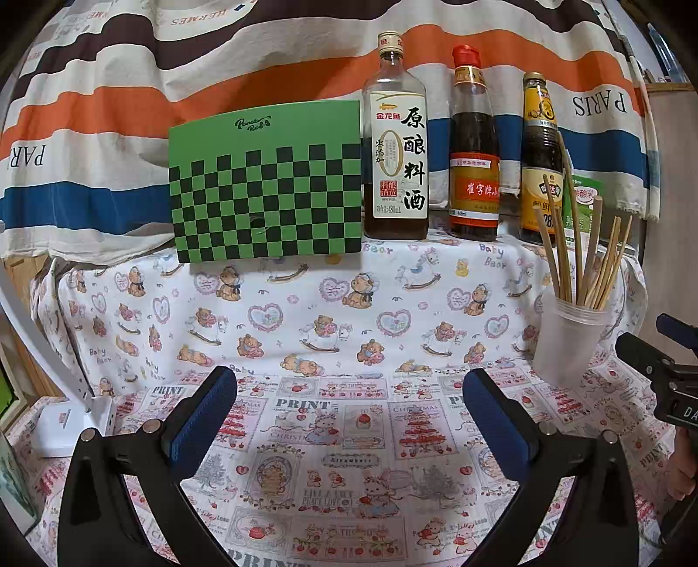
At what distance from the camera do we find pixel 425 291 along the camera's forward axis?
26.7 cm

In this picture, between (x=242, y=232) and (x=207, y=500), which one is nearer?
(x=207, y=500)

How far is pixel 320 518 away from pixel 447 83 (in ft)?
1.444

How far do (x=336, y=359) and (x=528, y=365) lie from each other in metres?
0.249

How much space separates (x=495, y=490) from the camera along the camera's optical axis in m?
0.136

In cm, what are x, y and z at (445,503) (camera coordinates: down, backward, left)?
(15.0, -13.5, -6.9)

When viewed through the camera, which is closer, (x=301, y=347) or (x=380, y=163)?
(x=380, y=163)

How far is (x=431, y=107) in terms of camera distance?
25.1 cm

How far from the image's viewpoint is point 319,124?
0.603 ft

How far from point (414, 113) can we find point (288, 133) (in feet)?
0.449

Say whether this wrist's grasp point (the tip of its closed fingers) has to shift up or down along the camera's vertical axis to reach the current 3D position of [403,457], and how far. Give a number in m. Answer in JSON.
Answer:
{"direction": "down", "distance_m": 0.099}

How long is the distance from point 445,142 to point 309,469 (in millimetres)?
357

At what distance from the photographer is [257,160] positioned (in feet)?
0.628

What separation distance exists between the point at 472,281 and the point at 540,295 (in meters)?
0.114

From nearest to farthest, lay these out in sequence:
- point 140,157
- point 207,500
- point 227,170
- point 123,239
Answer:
point 207,500 → point 227,170 → point 140,157 → point 123,239

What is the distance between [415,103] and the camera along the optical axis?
0.223 meters

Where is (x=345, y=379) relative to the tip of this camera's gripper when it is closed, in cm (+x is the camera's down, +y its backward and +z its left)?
(6.4, -15.8, 0.2)

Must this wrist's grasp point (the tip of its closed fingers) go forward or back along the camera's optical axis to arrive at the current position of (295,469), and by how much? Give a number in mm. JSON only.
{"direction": "forward", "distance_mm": 42}

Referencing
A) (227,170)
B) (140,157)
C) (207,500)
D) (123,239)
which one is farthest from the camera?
(123,239)

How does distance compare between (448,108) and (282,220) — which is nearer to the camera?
(282,220)

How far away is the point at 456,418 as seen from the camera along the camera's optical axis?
0.220 metres

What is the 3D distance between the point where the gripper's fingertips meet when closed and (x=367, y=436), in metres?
0.122

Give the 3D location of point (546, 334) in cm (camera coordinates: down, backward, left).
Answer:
(5.1, -24.9, -23.3)

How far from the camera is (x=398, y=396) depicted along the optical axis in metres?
0.258

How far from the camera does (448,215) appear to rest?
1.047 ft

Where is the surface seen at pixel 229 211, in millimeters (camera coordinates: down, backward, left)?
(-68, -206, 100)

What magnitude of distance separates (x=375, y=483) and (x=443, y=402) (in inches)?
4.57
